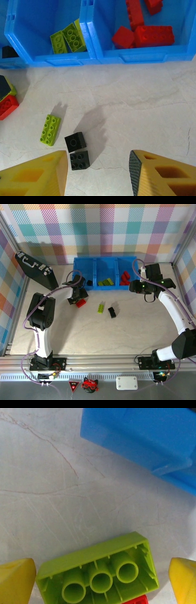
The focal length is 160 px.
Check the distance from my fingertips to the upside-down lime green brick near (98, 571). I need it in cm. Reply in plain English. The distance from the fingertips to the upside-down lime green brick near (98, 571) is 0.4 cm.
